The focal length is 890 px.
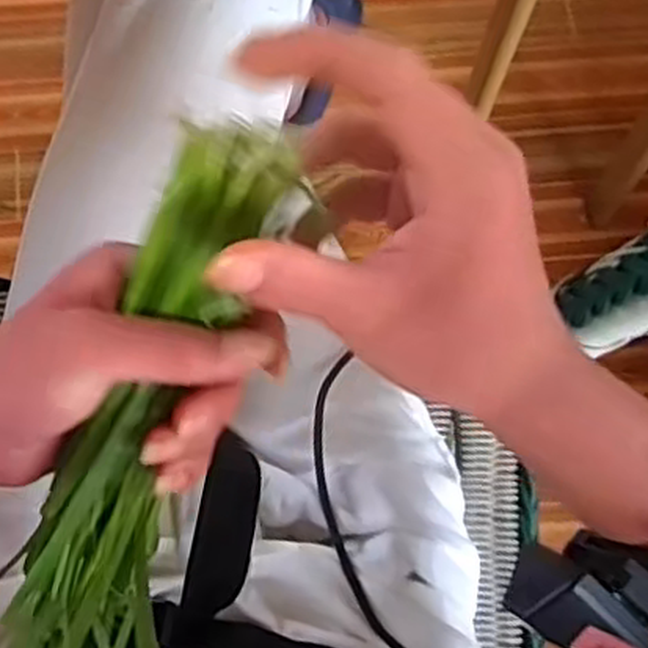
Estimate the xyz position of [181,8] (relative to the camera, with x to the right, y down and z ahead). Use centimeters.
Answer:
(-7.9, -17.4, 49.1)

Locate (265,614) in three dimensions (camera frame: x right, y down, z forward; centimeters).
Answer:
(-2.9, 14.6, 44.4)

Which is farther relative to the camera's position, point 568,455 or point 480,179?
point 568,455

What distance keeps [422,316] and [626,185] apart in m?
0.86

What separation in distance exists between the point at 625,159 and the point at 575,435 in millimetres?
815

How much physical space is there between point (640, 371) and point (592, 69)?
1.491ft

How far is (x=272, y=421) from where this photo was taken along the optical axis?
0.52 metres

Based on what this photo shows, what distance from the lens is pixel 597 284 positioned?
0.59 meters

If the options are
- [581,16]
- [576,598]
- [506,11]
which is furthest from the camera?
[581,16]

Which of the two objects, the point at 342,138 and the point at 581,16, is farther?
the point at 581,16

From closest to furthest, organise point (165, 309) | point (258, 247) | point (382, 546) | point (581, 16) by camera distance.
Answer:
point (258, 247) → point (165, 309) → point (382, 546) → point (581, 16)

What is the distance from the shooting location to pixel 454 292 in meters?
0.28

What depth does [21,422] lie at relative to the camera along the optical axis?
29.2 centimetres

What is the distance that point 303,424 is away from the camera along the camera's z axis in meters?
0.51

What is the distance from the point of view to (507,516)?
65.0cm

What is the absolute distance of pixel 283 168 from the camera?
0.30m

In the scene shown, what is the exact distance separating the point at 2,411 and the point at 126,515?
0.06 m

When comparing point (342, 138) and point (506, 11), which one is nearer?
point (342, 138)

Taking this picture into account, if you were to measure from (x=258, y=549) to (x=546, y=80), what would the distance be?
0.92 m

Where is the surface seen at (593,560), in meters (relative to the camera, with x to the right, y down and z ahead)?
(0.100, 0.089, 0.345)

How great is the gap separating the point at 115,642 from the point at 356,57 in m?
0.24

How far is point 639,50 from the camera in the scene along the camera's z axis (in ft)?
4.15

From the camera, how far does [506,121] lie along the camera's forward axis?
46.31 inches
